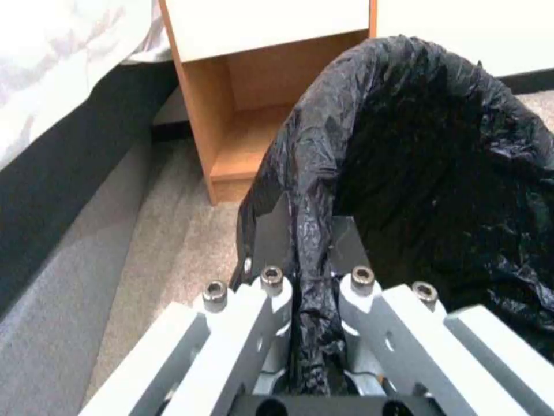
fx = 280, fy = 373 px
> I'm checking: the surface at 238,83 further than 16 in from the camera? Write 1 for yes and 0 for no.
1
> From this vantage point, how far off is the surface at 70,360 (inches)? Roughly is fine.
17 in
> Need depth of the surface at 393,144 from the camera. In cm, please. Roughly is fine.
18 cm
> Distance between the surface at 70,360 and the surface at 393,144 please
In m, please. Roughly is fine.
0.50 m
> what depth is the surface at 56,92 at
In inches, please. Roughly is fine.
13 in
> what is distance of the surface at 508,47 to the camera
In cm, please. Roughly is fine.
77 cm
